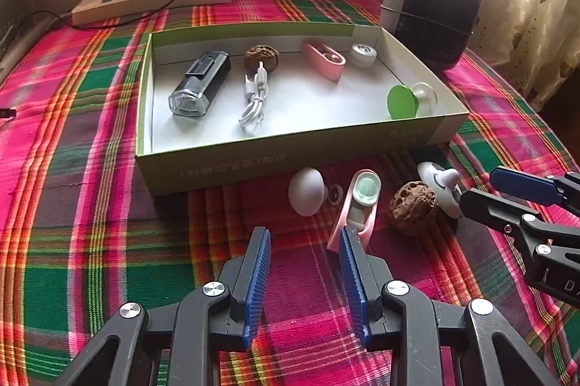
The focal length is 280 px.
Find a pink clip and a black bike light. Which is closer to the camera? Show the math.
Pink clip: pixel (357, 206), depth ≈ 14.4 cm
Black bike light: pixel (201, 83), depth ≈ 18.4 cm
Compare the depths: 14.4 < 18.4
Closer to the camera: pink clip
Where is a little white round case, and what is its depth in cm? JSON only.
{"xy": [363, 54], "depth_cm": 25.9}
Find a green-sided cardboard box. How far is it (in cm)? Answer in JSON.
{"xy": [285, 158], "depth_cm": 16.1}
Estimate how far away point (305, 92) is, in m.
0.231
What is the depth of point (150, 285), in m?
0.115
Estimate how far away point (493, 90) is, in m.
0.339
